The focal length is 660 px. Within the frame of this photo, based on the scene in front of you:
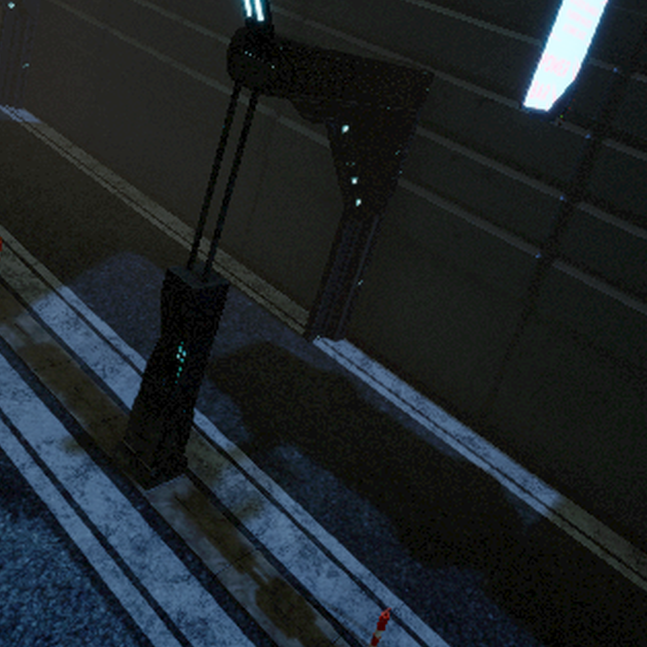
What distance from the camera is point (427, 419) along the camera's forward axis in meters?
10.6

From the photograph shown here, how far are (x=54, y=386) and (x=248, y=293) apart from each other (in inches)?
169

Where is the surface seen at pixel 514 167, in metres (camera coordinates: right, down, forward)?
(2.89, -2.35, 9.47)

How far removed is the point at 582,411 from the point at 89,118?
13504 mm

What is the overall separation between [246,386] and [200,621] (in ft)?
12.3

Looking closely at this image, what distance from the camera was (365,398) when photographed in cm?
1065

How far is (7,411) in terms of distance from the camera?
8473 millimetres

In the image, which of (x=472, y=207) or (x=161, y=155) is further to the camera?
(x=161, y=155)

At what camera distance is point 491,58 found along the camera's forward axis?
9122 millimetres

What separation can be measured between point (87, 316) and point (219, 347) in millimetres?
1984

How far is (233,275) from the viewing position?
13.1 metres

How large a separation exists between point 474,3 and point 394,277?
470 centimetres

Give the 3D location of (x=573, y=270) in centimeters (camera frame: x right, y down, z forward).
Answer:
(357, -75, 904)

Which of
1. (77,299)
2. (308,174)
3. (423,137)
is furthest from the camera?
(308,174)

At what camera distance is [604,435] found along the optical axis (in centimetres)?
942

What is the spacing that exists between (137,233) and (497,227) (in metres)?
7.32

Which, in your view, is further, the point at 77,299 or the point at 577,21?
the point at 77,299

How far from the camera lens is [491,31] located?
29.6 ft

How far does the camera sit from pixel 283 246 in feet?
42.6

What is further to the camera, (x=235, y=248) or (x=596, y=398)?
(x=235, y=248)

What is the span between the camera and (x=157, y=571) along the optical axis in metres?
7.15

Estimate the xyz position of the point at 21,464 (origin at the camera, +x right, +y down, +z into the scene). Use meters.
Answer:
(-3.13, 1.40, 7.86)

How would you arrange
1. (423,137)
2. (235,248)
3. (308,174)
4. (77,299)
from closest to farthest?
(423,137) → (77,299) → (308,174) → (235,248)
